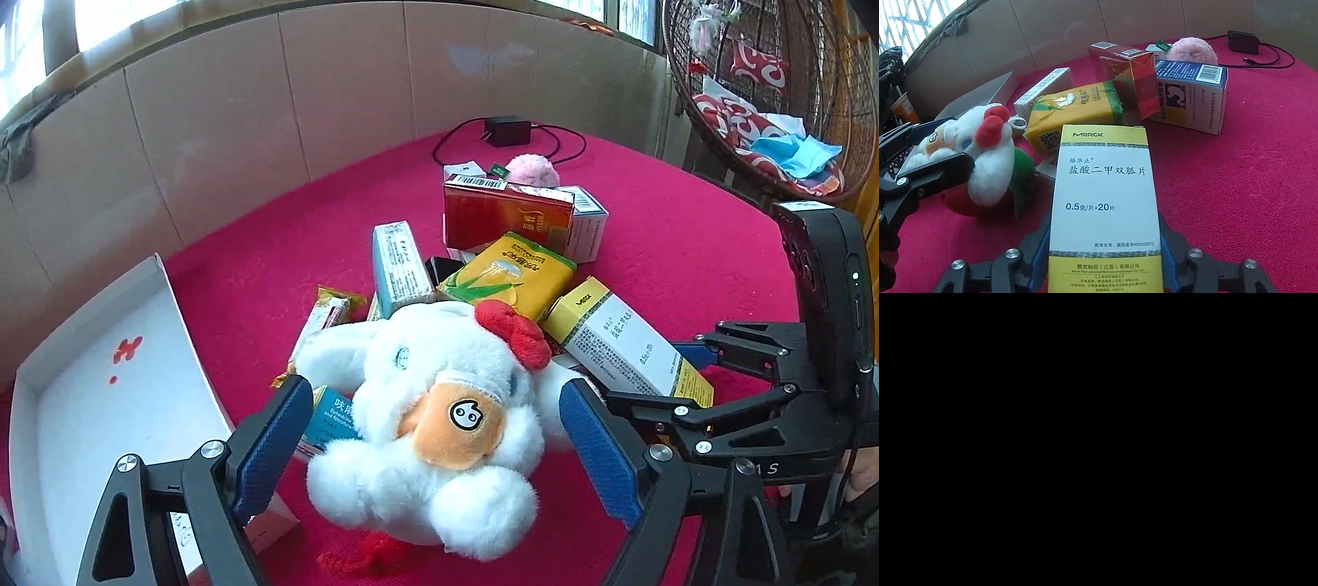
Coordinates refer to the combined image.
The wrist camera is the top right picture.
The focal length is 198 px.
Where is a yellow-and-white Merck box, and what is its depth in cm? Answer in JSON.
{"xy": [1106, 215], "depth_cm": 9.8}
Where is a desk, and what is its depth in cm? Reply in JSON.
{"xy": [1266, 202], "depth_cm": 10.7}
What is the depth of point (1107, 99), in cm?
14.3
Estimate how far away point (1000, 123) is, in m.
0.122
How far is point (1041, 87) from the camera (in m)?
0.187
